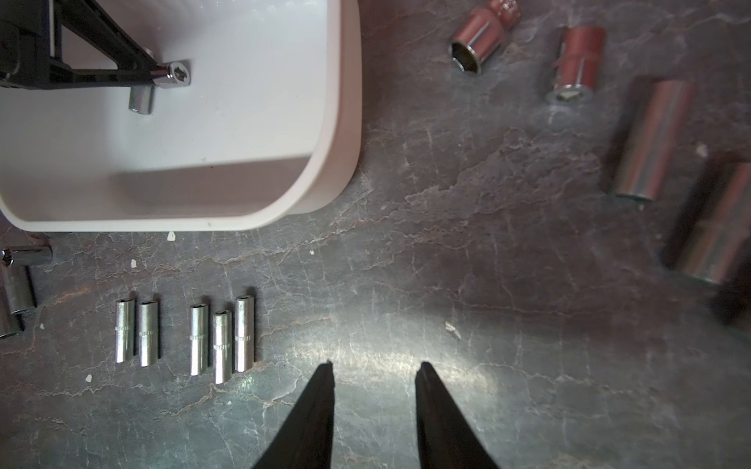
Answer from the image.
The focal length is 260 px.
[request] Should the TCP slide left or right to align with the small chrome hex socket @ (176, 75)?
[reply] left
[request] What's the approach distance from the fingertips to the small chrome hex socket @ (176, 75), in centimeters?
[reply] 16.4
